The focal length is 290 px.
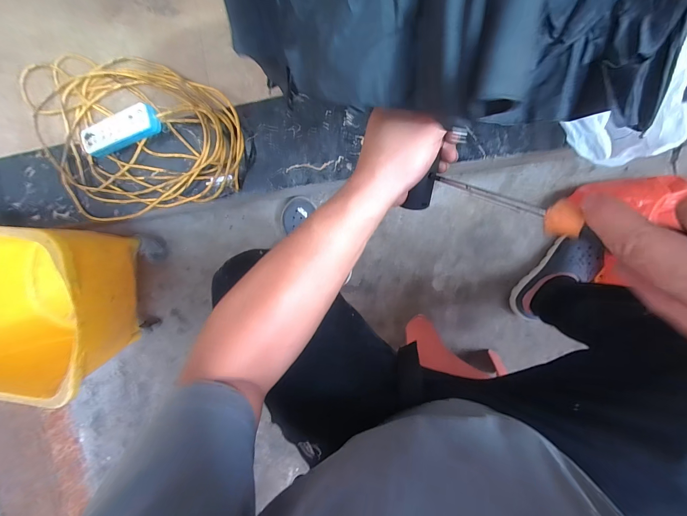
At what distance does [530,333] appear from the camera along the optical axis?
2.532 feet

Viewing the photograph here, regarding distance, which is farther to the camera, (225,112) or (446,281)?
(446,281)

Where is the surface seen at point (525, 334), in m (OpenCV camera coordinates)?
(0.481, 0.202, 0.774)

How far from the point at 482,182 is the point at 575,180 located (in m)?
0.209

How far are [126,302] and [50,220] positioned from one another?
335 mm

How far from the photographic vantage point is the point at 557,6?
0.577ft

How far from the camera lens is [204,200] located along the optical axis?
714 millimetres

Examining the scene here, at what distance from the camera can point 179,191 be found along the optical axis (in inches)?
28.59

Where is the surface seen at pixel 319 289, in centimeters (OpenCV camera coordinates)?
(-2.1, 2.8, 26.0)

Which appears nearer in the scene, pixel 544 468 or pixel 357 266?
pixel 544 468

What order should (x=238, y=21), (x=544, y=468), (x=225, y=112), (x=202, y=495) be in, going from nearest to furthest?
(x=202, y=495) < (x=238, y=21) < (x=544, y=468) < (x=225, y=112)

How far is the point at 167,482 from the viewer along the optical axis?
177 mm

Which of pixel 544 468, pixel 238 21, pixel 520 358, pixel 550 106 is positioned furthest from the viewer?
pixel 520 358

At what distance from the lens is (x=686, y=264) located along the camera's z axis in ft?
0.413

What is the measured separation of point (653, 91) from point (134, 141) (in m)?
0.921

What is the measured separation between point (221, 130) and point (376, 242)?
467mm

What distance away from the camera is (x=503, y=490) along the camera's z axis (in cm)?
24.2

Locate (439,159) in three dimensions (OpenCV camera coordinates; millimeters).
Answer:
(89, -92, 274)

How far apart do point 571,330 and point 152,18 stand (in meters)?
1.182

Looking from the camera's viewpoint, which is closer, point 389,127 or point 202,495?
point 202,495

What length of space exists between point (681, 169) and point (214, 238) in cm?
123.0

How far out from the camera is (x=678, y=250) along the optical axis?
0.424 ft

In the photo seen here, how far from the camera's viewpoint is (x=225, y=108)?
67.1cm
